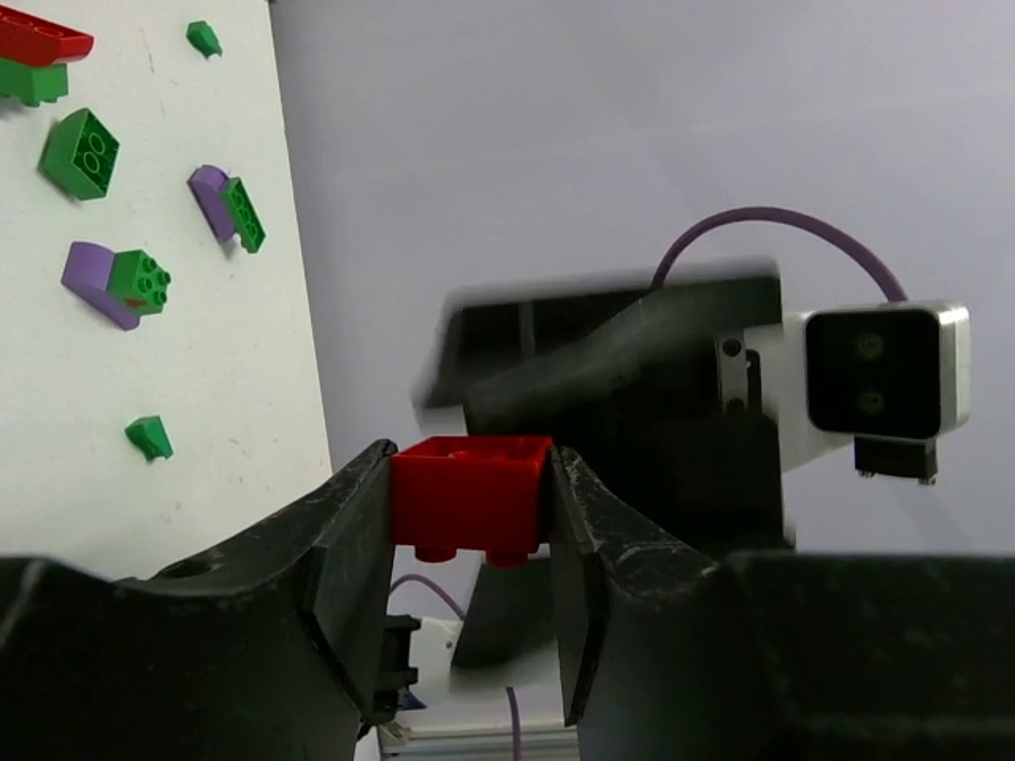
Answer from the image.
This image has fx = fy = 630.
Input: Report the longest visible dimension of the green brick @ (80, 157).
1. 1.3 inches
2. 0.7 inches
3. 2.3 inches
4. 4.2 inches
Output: 3
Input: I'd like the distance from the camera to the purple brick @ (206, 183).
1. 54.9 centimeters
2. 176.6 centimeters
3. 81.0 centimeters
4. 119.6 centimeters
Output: 1
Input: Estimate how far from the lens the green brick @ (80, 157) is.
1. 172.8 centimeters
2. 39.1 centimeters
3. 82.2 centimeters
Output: 2
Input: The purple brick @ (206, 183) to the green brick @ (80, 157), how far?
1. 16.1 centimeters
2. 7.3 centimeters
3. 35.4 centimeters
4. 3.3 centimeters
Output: 1
